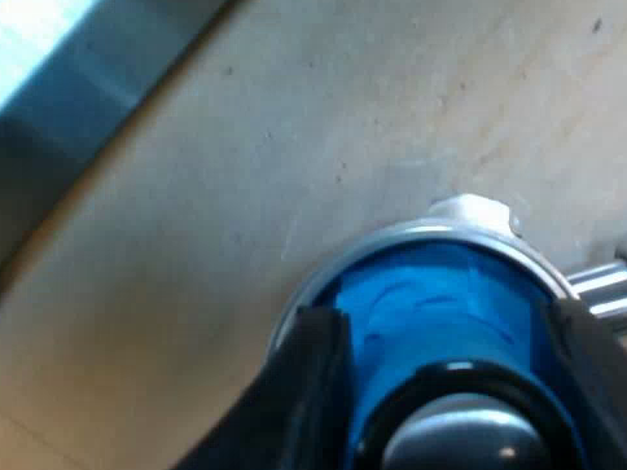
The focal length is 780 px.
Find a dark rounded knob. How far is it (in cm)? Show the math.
Location: (457, 443)
Edge pixels: (389, 441), (543, 441)
Size in the image = 543 - 389 = 154 px
Real size: about 1.6 cm
Depth = focal length * real size / size in the image = 780 * 1.6 / 154 = 8.1 cm
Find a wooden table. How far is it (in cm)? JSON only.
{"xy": [509, 64], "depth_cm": 17.7}
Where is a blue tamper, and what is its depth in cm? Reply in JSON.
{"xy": [406, 308], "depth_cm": 12.9}
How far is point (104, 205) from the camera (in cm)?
16.2
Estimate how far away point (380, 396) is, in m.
0.089
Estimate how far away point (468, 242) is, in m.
0.142
